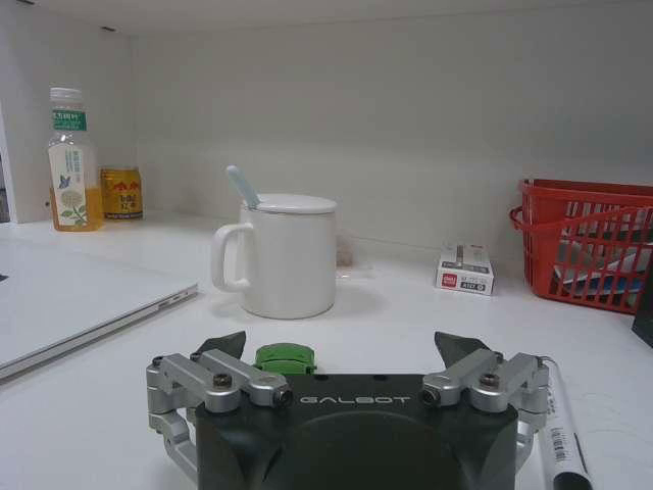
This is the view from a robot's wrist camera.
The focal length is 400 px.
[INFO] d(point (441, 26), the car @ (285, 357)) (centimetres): 51.0
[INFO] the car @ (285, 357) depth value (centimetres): 24.4
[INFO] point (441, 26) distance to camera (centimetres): 54.2
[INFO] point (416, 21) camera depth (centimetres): 55.3
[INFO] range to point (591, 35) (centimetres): 48.1
